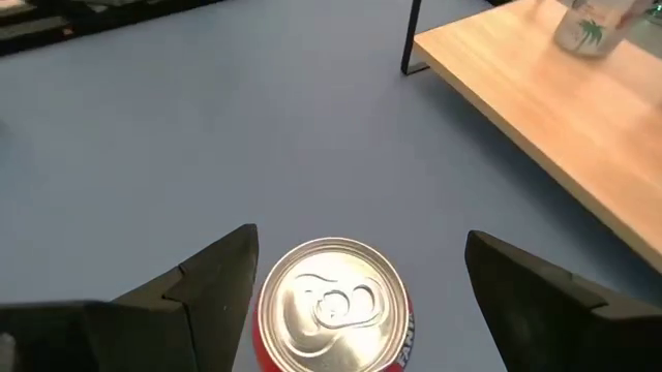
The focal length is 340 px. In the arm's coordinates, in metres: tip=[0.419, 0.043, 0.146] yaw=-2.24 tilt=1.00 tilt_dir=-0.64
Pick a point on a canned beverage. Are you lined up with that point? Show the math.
Canned beverage: pixel (334, 314)
Going straight down, the gripper lands at: (365, 273)
Offset right in the picture ≈ -0.012 m
Offset up in the picture ≈ -0.014 m
Picture right, in the arm's axes = (cos(yaw), sin(yaw)) = (cos(-2.24), sin(-2.24)) = (-0.620, -0.784)
Picture up, in the arm's axes = (-sin(yaw), cos(yaw)) = (0.784, -0.620)
Move = offset right × picture right + offset up × picture up = -0.012 × (-0.620, -0.784) + (-0.014) × (0.784, -0.620) = (-0.004, 0.018) m
Goal = tip + move = (0.419, 0.043) + (-0.004, 0.018) = (0.415, 0.061) m
Length of the move = √((-0.004)² + 0.018²) = 0.018 m
Lined up (within 0.02 m)? 0.018 < 0.02, so yes
